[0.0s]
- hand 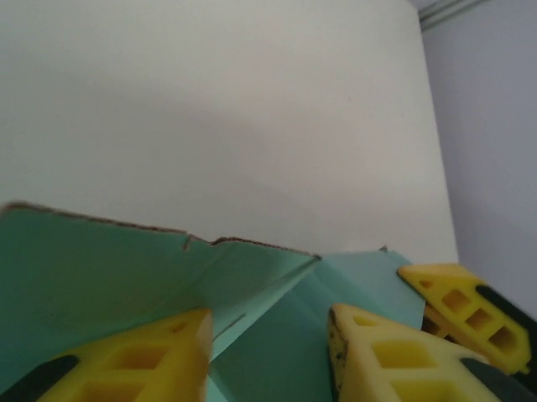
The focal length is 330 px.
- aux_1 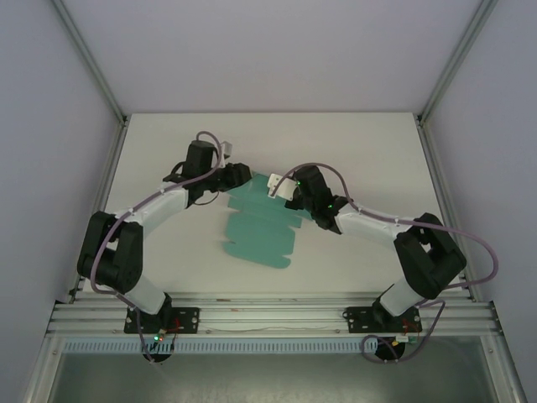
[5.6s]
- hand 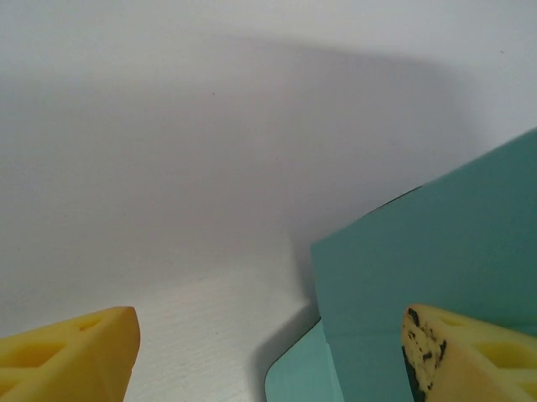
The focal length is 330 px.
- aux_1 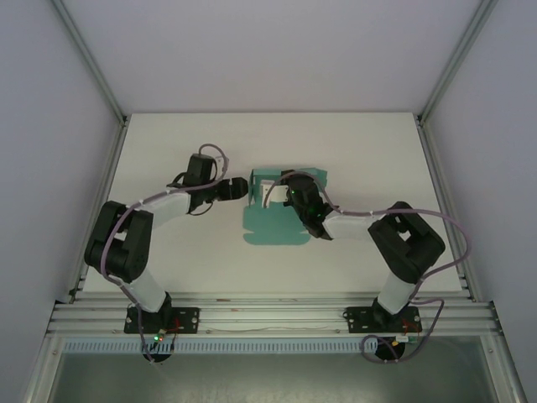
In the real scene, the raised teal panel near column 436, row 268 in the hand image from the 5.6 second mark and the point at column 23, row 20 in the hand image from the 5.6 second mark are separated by 181 mm, point to point.
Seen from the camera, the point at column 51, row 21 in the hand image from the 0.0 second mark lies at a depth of 191 mm.
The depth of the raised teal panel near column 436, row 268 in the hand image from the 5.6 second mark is 97 mm.
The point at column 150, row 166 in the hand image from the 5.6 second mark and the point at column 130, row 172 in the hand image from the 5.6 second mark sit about 9 mm from each other.
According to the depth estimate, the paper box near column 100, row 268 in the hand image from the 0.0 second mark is 61 mm from the camera.
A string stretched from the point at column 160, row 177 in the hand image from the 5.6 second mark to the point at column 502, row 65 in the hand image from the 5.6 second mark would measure 372 mm.
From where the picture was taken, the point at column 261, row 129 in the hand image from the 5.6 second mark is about 181 mm away.
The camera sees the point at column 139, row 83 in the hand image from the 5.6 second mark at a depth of 152 mm.
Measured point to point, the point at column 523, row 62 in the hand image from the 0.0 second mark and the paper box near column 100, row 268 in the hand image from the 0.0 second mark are 759 mm apart.
